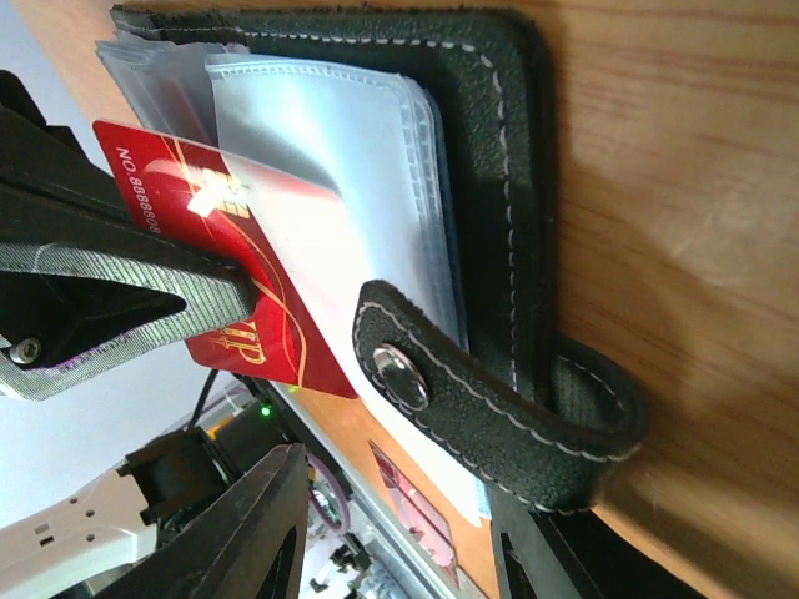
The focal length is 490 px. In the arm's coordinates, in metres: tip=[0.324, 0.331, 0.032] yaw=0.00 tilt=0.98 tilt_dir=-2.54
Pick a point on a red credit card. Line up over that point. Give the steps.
Red credit card: pixel (179, 187)
Going straight down, the gripper lands at: (476, 406)
Offset right in the picture: about -0.066 m
Offset up in the picture: about 0.029 m
Picture right, in the arm's axes = (cos(yaw), sin(yaw)) = (cos(0.00), sin(0.00)) = (1.000, 0.000)
Picture up, in the arm's axes = (-sin(yaw), cos(yaw)) = (0.000, 1.000)
Move = offset right * picture right + offset up * picture up = -0.066 * (1.000, 0.000) + 0.029 * (0.000, 1.000) = (-0.066, 0.029) m
New position = tip + move = (0.324, 0.331) + (-0.066, 0.029) = (0.258, 0.360) m
Length of the move = sqrt((-0.066)^2 + 0.029^2) = 0.072 m
Lined up before moving (within 0.02 m)? 0.072 >= 0.02, so no
